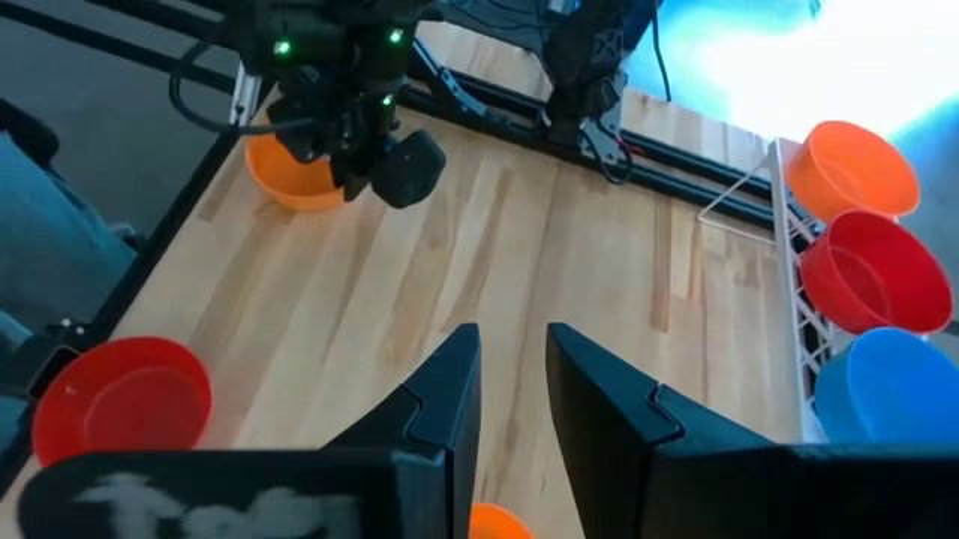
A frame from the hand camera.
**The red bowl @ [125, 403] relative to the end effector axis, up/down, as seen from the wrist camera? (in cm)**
Down by 19.7 centimetres.

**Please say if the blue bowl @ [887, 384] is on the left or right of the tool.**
Right.

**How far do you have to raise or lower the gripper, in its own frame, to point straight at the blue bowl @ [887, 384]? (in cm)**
Down by 17.6 centimetres.

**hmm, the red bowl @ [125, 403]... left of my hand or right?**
Left.

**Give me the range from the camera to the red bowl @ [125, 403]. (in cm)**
41.1 centimetres.

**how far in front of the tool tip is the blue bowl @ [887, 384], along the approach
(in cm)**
24.7 centimetres.

